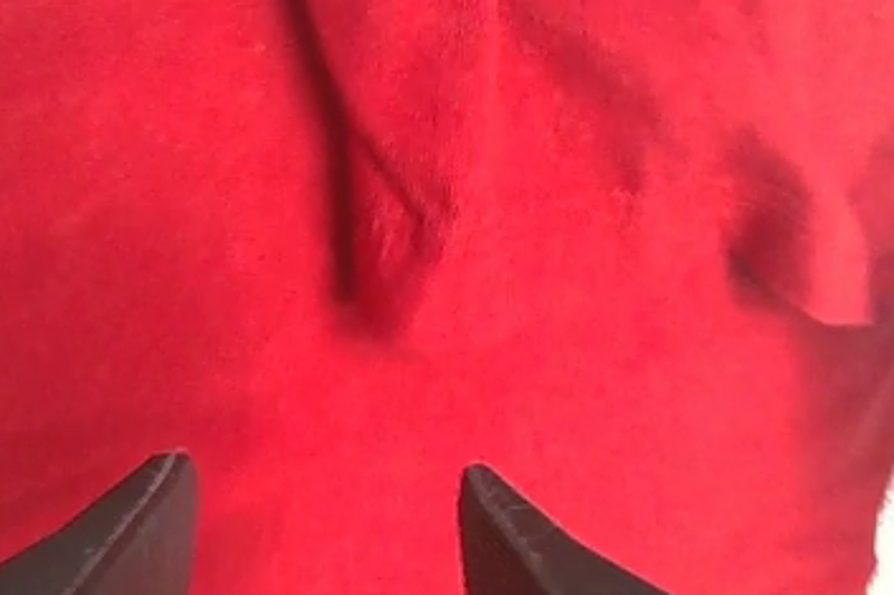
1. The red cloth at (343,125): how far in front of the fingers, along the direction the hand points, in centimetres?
Approx. 6.1 cm
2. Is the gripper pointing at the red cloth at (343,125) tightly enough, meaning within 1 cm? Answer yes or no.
No
